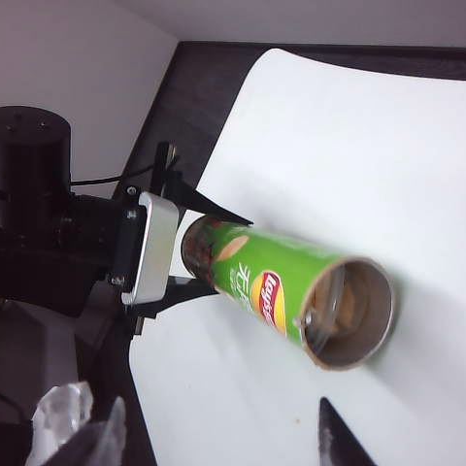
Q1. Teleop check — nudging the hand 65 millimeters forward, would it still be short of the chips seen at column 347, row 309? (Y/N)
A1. Y

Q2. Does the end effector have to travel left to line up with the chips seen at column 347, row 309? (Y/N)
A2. N

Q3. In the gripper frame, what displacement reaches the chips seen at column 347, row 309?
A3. right 61 millimeters, down 108 millimeters, forward 154 millimeters

